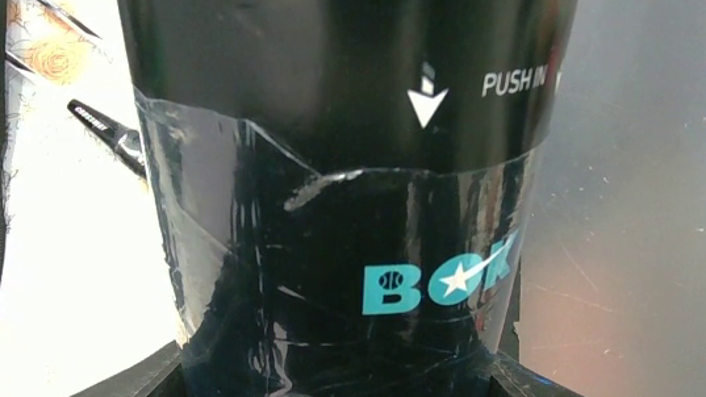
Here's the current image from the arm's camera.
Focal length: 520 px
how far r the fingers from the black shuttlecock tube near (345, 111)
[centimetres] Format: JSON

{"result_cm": 10.0}

